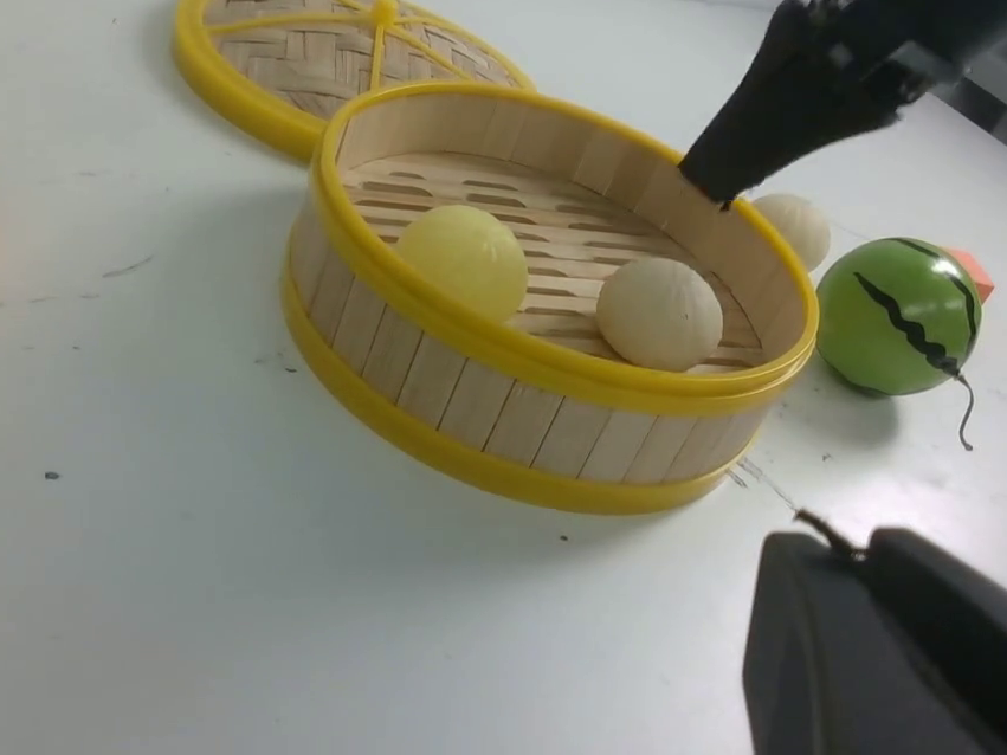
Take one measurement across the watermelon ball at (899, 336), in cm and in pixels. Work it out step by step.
True span ≈ 7.4 cm
Edges: (899, 238), (899, 394)
Span in the image = 394 - 238 = 156 px
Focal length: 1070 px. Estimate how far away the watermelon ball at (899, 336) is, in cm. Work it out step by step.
Depth = focal length × true span / span in the image = 1070 × 7.4 / 156 = 50.8 cm
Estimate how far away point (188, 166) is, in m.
0.504
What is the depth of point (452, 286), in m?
0.397
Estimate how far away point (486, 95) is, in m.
0.514
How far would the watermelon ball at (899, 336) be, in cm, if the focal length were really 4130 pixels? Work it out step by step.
Depth = focal length × true span / span in the image = 4130 × 7.4 / 156 = 195.9 cm
